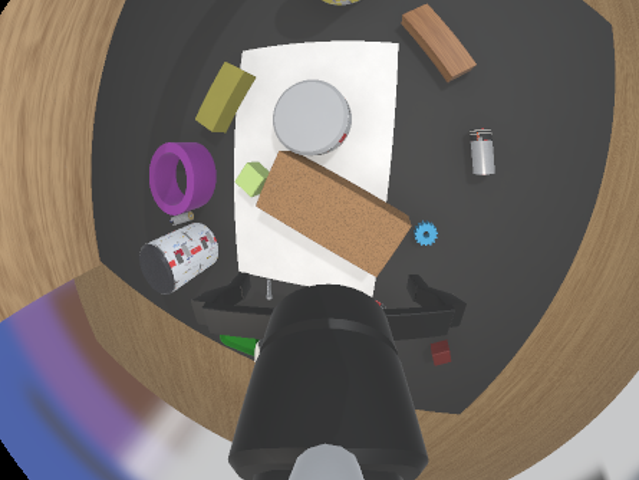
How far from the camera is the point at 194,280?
0.412 m

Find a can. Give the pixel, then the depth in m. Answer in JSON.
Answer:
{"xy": [312, 118], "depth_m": 0.234}

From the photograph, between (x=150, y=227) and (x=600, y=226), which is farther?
(x=600, y=226)

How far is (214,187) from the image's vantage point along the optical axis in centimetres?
33.4

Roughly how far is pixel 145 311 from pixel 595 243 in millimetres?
3950

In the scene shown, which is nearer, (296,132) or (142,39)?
(296,132)

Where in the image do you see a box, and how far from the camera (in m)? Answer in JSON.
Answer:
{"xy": [332, 211], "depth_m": 0.251}

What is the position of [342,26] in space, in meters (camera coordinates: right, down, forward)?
(0.023, -0.257, 0.218)

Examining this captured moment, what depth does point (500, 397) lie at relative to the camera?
1.406m

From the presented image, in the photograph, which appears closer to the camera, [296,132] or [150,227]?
[296,132]

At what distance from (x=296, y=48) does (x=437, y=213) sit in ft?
0.882

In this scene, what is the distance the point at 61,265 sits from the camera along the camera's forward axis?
392mm

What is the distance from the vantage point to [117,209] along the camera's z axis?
1.405 ft

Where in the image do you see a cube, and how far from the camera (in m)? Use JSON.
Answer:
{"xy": [252, 178], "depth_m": 0.280}

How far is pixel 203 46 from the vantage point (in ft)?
0.870

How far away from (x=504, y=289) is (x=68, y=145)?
2.967 feet

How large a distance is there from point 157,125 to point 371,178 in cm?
36.8

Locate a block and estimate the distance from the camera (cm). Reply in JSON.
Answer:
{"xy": [224, 98], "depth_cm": 25.4}

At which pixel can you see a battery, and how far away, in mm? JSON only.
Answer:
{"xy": [481, 151], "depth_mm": 209}

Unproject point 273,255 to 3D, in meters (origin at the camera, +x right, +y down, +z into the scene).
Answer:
(-0.065, 0.021, 0.342)

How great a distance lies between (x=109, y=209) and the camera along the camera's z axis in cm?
43.9

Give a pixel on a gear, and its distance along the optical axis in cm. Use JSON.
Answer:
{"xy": [422, 230], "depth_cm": 26.7}

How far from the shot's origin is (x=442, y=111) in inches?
8.91
